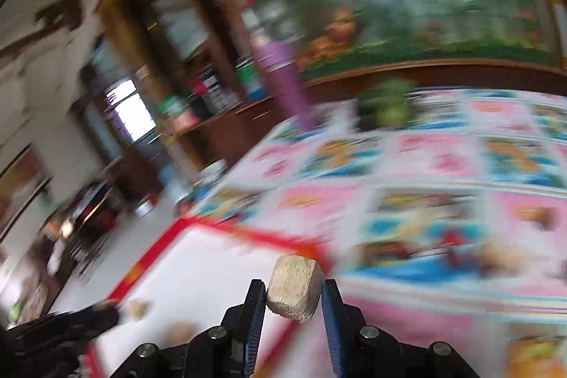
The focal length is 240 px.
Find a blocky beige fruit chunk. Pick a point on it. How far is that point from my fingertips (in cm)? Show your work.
Where the fingertips would meet: pixel (295, 290), depth ~ 12.9 cm
Blocky beige fruit chunk: pixel (294, 287), depth ~ 11.5 cm
Forward = object depth - fingertip depth = 11.5 - 12.9 = -1.4 cm
Right of the fingertips ~ 0.0 cm
Down from the fingertips ~ -0.6 cm
Straight-line distance = sqrt(forward**2 + right**2 + down**2) = sqrt((-1.4)**2 + 0.0**2 + (-0.6)**2) = 1.5 cm
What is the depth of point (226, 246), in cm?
30.2
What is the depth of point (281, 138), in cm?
53.7
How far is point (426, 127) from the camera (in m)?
0.355
